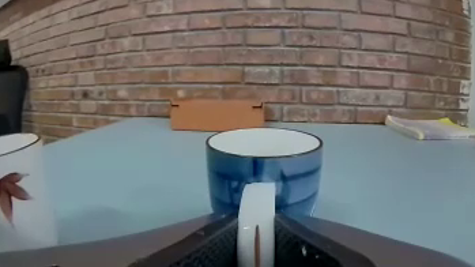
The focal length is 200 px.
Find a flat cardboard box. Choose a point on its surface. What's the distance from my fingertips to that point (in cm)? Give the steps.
Where the fingertips would meet: at (242, 209), depth ≈ 10.7 cm
Flat cardboard box: at (217, 116), depth ≈ 49.9 cm
Forward = object depth - fingertip depth = 49.9 - 10.7 = 39.2 cm
Right of the fingertips ≈ -8.7 cm
Down from the fingertips ≈ -4.5 cm
Straight-line distance = √(forward² + right² + down²) = √(39.2² + (-8.7)² + (-4.5)²) = 40.4 cm
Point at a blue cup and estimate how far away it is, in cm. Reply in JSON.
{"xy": [263, 162], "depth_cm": 11.1}
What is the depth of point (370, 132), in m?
0.51
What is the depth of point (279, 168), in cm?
11.1
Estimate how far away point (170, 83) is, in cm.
66.2
